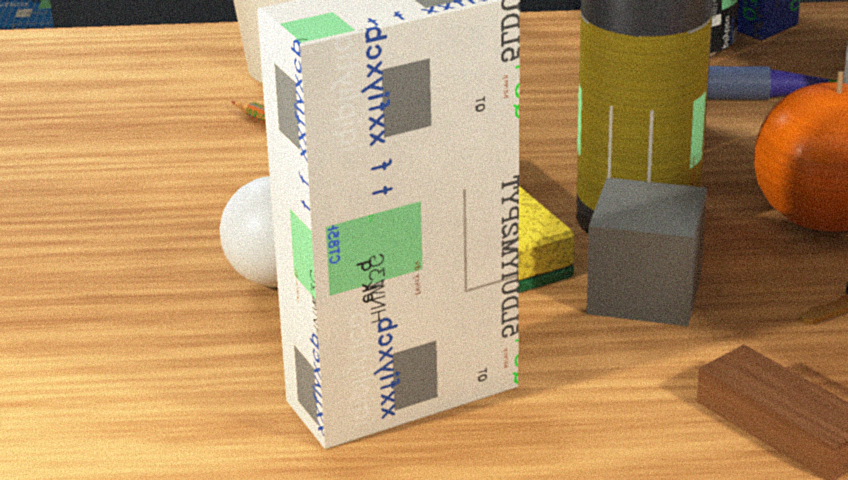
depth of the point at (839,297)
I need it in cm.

roughly 81.4 cm

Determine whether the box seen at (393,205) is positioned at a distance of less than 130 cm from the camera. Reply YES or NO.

YES

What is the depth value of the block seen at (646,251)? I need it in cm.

roughly 78.9 cm

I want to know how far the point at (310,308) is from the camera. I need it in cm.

roughly 70.2 cm

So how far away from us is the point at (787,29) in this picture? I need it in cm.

roughly 107.8 cm

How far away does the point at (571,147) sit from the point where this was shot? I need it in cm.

roughly 95.3 cm

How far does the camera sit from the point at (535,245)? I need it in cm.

roughly 82.0 cm

